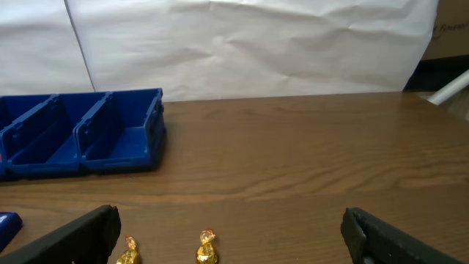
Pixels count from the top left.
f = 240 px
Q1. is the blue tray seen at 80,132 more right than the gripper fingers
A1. No.

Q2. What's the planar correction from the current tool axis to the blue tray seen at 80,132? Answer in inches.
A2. Move the gripper 8.7 in to the left and 3.4 in down.

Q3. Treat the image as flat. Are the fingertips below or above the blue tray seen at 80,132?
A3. The fingertips appear below the blue tray seen at 80,132 in the image.

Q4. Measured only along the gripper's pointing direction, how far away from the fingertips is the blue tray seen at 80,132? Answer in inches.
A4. The blue tray seen at 80,132: 8.8 in.

